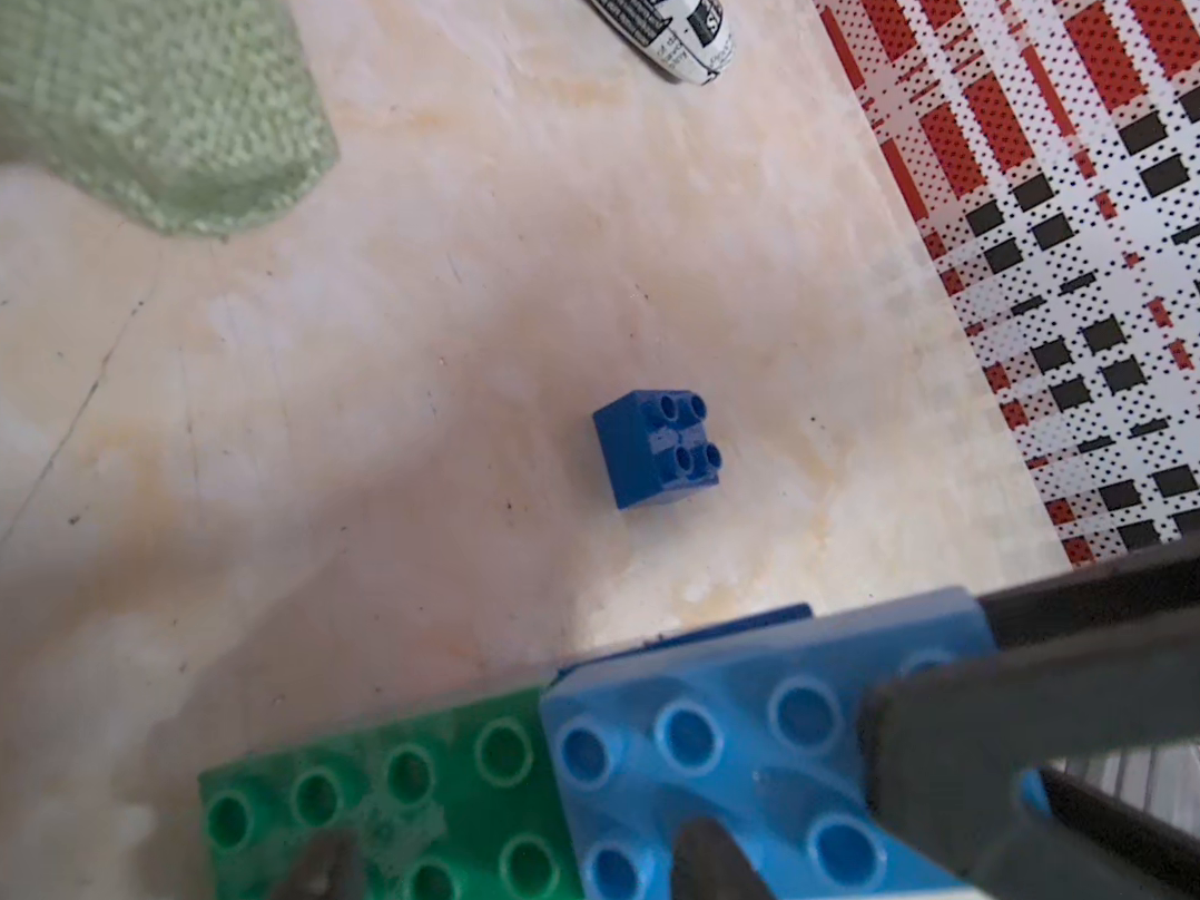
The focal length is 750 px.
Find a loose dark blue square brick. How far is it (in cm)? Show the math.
Location: (658, 446)
Edges: (642, 390), (671, 493)
Size in the image = √((671 − 642)² + (493 − 390)²) = 107 px
Physical size ≈ 3.1 cm
Depth = focal length × physical size / size in the image = 750 × 3.1 / 107 = 21.7 cm
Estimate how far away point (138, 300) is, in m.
0.162
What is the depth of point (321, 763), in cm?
12.9
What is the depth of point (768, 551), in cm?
28.6
